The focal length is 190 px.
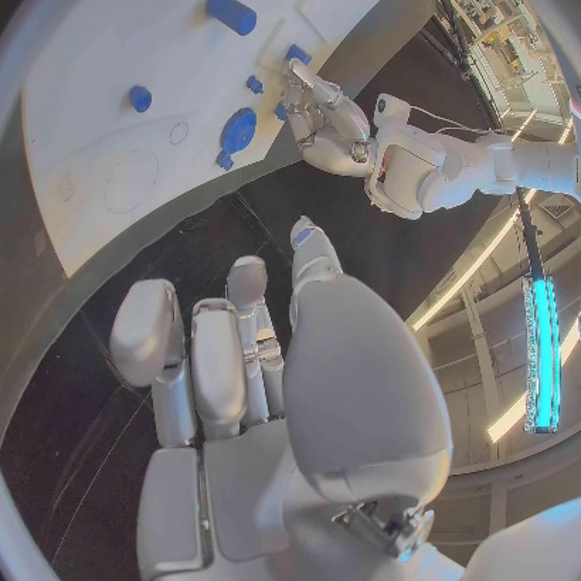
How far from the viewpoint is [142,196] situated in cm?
16.8

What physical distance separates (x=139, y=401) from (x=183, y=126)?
2.229 ft

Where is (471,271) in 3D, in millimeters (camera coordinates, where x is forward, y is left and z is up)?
(1617, -2112, 219)

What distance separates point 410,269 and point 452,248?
1.145 ft

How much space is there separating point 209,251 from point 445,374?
2903mm

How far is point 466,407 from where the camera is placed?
1.57m

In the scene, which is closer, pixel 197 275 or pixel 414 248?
pixel 197 275

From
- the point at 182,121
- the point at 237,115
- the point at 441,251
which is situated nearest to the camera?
the point at 182,121

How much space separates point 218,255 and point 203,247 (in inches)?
2.72

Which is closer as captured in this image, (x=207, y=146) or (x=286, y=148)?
(x=207, y=146)

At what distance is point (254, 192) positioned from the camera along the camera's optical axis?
33.37 inches

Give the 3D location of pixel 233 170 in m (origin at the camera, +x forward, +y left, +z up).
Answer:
(0.328, 0.109, 0.181)

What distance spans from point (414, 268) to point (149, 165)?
129.3cm

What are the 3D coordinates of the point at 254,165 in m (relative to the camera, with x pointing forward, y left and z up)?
(0.387, 0.081, 0.222)

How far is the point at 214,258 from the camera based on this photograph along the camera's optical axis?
732 millimetres

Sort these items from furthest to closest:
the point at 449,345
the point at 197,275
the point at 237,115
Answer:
1. the point at 449,345
2. the point at 197,275
3. the point at 237,115

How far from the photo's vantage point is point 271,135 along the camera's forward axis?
0.34 meters

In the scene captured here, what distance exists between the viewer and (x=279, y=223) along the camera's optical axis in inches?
35.72

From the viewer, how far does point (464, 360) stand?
1.79 meters

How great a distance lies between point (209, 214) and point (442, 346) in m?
2.92

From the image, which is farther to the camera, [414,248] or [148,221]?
[414,248]

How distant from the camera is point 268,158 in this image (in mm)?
417

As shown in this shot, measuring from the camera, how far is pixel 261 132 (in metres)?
0.30
